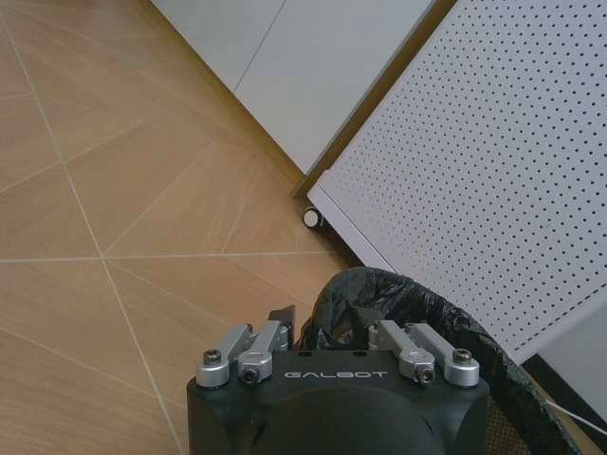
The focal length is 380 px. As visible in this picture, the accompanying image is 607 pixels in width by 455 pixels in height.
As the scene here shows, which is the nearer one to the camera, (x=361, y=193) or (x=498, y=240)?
(x=498, y=240)

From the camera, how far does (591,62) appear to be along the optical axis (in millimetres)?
592

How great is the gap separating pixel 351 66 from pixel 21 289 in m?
0.794

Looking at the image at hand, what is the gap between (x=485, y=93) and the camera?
0.686 meters

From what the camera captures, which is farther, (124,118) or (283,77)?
(283,77)

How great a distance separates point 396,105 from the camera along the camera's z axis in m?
0.794

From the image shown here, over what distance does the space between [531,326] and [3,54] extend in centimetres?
110.0

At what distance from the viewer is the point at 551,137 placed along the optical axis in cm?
62.1

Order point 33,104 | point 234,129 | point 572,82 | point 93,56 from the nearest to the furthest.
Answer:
1. point 572,82
2. point 33,104
3. point 93,56
4. point 234,129

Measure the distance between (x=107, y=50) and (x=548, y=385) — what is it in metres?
1.550

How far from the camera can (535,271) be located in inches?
24.88

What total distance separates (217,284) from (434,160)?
0.481 meters

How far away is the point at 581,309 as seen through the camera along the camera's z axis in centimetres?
59.9

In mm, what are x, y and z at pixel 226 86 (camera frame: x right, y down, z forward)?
(-259, -483, 1218)

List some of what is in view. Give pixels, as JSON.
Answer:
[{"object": "trash bin", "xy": [427, 314]}]

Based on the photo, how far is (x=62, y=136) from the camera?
2.073ft

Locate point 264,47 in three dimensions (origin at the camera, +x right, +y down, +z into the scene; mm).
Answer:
(-119, -537, 1069)

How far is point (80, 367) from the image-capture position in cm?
37.6
